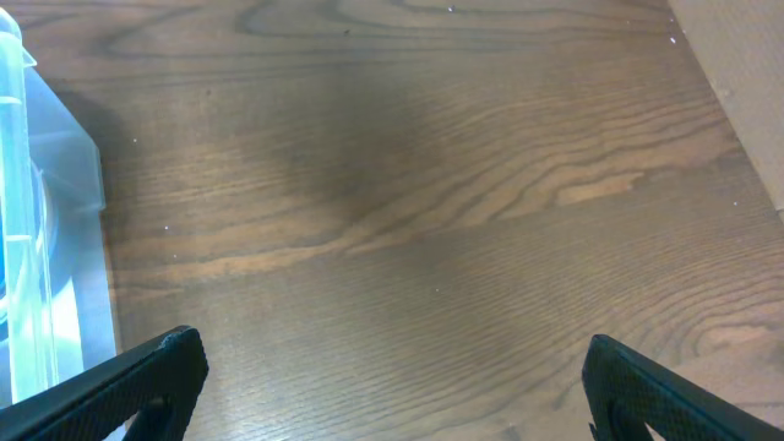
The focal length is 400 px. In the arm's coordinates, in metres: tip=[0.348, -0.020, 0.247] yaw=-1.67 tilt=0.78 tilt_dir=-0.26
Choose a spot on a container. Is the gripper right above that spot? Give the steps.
Container: pixel (75, 322)
Going straight down, the gripper lands at: (342, 359)
Offset right in the image ~ -0.207 m
Offset up in the image ~ 0.024 m
Image right, in the arm's axes = (cos(yaw), sin(yaw)) = (cos(-1.67), sin(-1.67)) = (-0.099, -0.995)
Image up, in the arm's axes = (-sin(yaw), cos(yaw)) = (0.995, -0.099)
Move = offset right * image right + offset up * image up = -0.207 * (-0.099, -0.995) + 0.024 * (0.995, -0.099) = (0.044, 0.204) m
New position = tip + move = (0.348, -0.020) + (0.044, 0.204) = (0.392, 0.184) m
Length of the move = sqrt(0.044**2 + 0.204**2) = 0.209 m
Lined up (within 0.02 m)? 0.209 >= 0.02, so no
